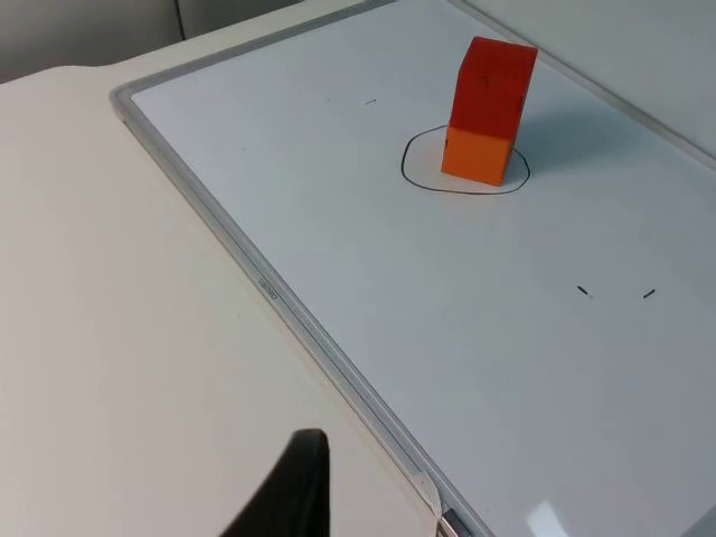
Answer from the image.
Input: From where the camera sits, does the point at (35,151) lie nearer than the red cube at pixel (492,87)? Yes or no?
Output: no
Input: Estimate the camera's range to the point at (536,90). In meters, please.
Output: Looks like 0.662 meters.
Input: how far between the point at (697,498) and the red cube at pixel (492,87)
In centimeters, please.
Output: It's about 30.1 centimeters.
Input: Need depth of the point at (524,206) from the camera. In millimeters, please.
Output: Roughly 554 millimeters.
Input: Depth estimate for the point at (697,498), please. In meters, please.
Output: Roughly 0.396 meters.
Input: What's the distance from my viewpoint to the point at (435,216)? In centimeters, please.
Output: I'd estimate 54.4 centimeters.
